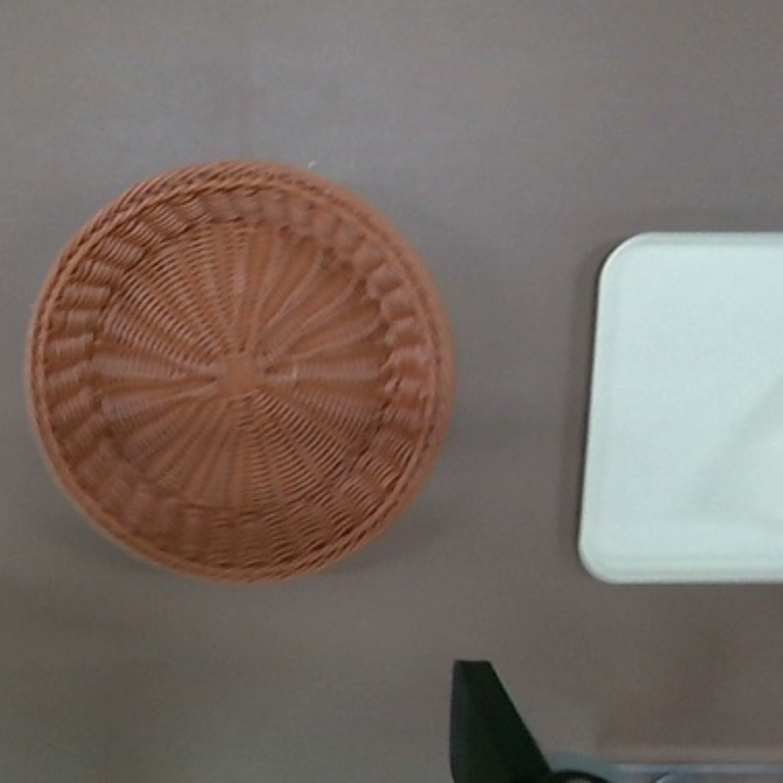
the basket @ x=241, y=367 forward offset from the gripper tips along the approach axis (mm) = 437
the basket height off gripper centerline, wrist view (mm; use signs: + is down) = -15
